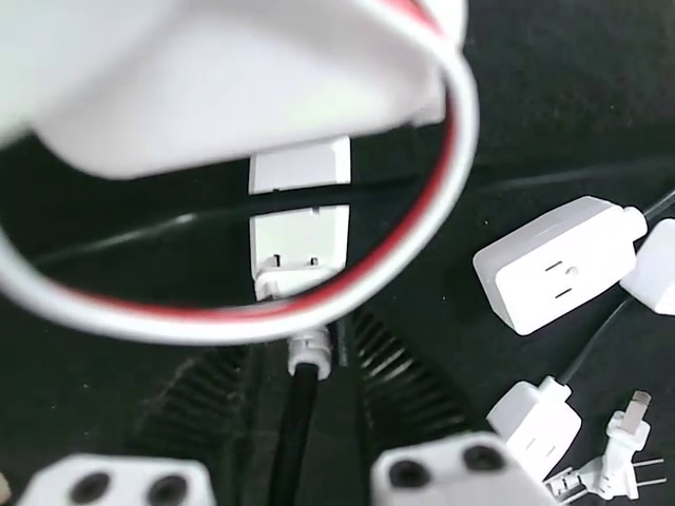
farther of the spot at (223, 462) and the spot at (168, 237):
the spot at (168, 237)
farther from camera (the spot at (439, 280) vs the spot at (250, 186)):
the spot at (439, 280)
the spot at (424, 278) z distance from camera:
16.3 centimeters
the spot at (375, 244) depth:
15.4 centimeters
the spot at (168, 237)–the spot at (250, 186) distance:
3.3 centimeters
